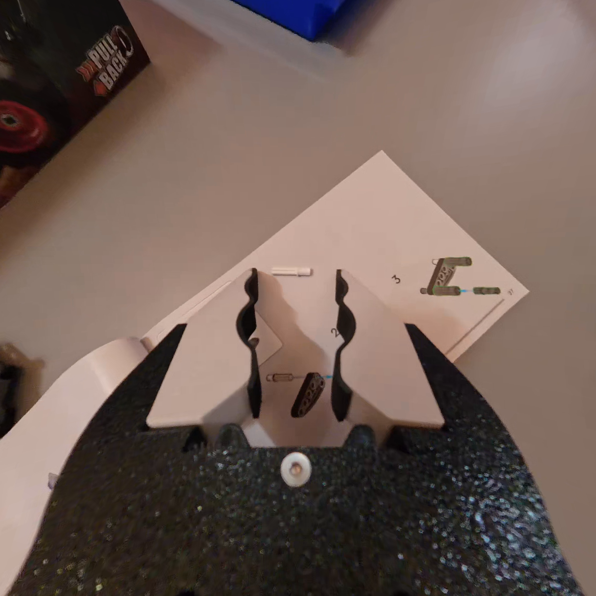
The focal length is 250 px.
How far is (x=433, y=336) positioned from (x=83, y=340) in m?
0.208

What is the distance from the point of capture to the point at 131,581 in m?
0.037

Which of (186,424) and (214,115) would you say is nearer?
(186,424)

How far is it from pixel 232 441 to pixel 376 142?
19.2cm

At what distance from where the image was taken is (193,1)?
0.194 meters

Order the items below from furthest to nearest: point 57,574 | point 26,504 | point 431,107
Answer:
point 431,107 → point 26,504 → point 57,574

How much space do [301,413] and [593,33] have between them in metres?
0.342

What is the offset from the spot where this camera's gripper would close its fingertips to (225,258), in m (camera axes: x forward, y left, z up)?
(0.005, 0.045, 0.010)

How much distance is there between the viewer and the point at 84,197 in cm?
16.6

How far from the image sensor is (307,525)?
4.3 cm

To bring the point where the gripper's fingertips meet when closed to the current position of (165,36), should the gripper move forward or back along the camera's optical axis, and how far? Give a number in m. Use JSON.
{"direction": "forward", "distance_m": 0.036}

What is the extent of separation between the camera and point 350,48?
0.185 meters

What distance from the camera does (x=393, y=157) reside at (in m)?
0.168

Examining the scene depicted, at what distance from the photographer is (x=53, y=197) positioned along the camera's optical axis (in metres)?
0.166

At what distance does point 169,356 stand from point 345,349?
5.7 cm

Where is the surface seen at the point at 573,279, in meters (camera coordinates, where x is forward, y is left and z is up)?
(0.152, -0.168, 0.011)

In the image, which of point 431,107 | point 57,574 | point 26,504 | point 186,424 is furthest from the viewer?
point 431,107

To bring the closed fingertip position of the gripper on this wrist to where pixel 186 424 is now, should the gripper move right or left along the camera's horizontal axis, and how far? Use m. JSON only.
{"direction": "left", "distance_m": 0.028}

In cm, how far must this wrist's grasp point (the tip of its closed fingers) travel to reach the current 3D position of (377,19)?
20.9

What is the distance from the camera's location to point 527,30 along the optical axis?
0.609 ft

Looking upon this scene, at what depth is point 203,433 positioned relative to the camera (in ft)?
0.206

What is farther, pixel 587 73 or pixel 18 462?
pixel 587 73

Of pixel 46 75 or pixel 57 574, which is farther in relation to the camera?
pixel 46 75

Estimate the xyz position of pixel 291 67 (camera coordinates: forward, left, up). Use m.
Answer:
(0.182, 0.005, 0.168)

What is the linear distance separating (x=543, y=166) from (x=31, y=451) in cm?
34.3

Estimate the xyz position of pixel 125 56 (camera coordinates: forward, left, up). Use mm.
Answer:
(170, 117, 164)

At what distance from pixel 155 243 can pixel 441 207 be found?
0.609 feet
